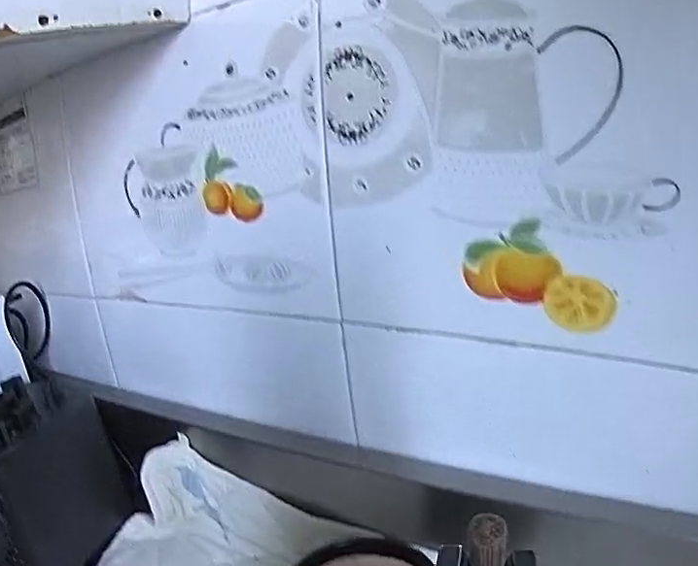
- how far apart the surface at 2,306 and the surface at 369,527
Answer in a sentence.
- The distance is about 47.5 cm.
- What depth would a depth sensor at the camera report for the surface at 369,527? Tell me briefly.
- About 46.4 cm from the camera.
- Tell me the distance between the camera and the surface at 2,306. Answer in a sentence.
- The depth is 60.0 cm.
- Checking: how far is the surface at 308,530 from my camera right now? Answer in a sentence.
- That's 48.8 cm.
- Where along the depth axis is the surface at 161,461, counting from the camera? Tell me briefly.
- Looks like 54.6 cm.
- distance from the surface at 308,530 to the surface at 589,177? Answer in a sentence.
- The distance is about 36.8 cm.
